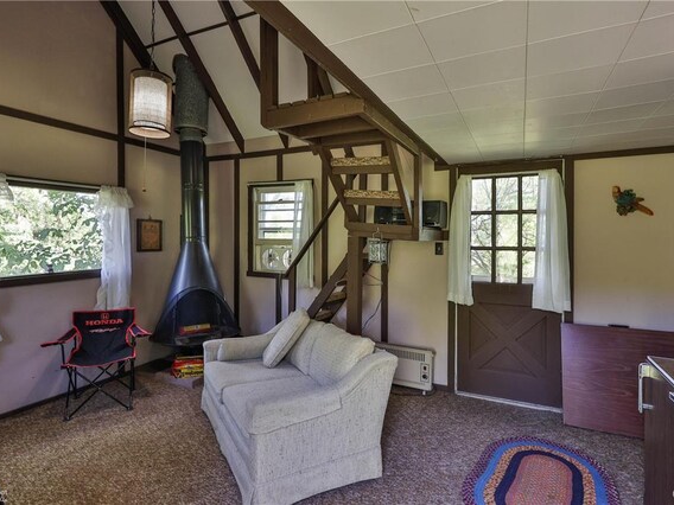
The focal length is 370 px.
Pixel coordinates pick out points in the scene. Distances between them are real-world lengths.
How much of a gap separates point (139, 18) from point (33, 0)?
0.90 meters

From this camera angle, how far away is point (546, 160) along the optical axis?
3391 millimetres

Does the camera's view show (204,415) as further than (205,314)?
No

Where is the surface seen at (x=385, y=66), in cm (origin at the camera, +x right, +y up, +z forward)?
(22, 85, 171)

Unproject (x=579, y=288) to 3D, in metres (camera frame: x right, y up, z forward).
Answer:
(2.14, -0.32, 3.34)

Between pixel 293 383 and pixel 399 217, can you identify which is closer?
pixel 293 383

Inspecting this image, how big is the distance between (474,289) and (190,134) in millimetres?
3474

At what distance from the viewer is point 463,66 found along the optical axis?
1695mm

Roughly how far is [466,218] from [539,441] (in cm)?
190

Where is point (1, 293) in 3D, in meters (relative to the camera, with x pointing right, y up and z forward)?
(-2.76, -0.34, 3.04)

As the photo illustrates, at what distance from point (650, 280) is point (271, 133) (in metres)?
4.00

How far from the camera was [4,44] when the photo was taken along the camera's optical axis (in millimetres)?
3023

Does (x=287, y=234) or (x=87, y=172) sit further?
(x=287, y=234)

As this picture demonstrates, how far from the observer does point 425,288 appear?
3795 mm

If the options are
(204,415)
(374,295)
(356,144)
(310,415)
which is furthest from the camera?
(374,295)

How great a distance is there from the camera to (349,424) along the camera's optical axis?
7.30 ft

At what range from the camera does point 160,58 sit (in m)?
4.22

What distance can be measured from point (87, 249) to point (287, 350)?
237 centimetres

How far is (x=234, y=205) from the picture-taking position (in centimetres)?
476

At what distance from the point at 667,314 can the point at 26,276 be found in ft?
17.7

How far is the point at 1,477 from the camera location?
7.55 feet

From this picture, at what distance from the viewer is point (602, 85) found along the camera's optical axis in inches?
72.9

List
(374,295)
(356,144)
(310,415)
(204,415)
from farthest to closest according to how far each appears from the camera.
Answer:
(374,295) → (204,415) → (356,144) → (310,415)
